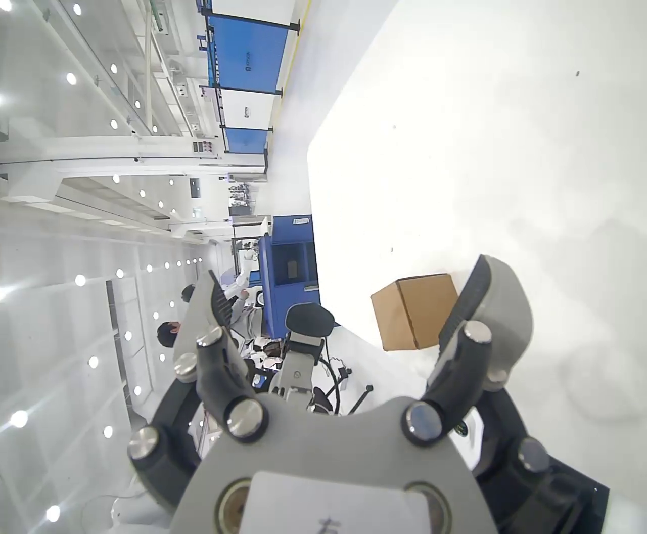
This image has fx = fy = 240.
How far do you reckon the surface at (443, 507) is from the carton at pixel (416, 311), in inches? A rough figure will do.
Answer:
approx. 10 inches
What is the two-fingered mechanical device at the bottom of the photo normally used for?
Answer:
It is used for gripping and picking up objects.
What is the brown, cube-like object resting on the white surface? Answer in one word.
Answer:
Box
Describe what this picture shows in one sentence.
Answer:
A sideways view past a grey and black robot gripper shows a brown cardboard box on a white tabletop, with people and blue furniture in a bright, white-walled room behind.
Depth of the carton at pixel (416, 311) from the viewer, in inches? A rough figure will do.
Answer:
approx. 11 inches
